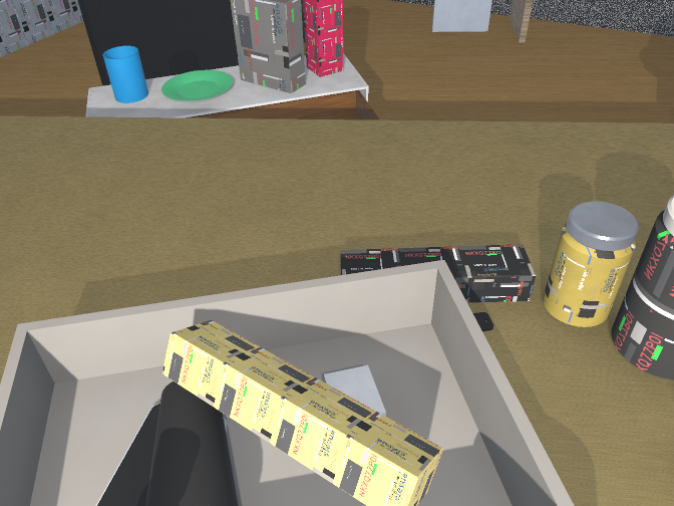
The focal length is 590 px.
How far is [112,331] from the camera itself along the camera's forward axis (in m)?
0.509

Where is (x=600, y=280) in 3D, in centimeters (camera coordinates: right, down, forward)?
(23.0, 2.4, 53.7)

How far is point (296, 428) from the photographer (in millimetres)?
401

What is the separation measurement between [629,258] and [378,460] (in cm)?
30.3

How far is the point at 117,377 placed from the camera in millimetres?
539

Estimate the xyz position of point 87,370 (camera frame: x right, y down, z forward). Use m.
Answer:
(-0.230, 0.109, 0.534)

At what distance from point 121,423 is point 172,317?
10.0 centimetres

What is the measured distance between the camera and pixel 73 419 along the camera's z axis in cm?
50.6

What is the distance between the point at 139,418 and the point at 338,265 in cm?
26.4

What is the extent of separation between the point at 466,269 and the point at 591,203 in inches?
4.96

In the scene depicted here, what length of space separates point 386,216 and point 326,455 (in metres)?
0.383

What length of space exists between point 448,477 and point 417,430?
4.6cm

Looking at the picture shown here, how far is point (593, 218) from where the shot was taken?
1.742 ft

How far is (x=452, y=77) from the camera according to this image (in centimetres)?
278.0

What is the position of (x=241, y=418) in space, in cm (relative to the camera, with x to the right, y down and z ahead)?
(-6.9, 11.9, 42.4)

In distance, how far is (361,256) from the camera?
2.012 feet

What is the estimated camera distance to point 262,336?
0.551 m

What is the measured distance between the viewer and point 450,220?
0.715 metres
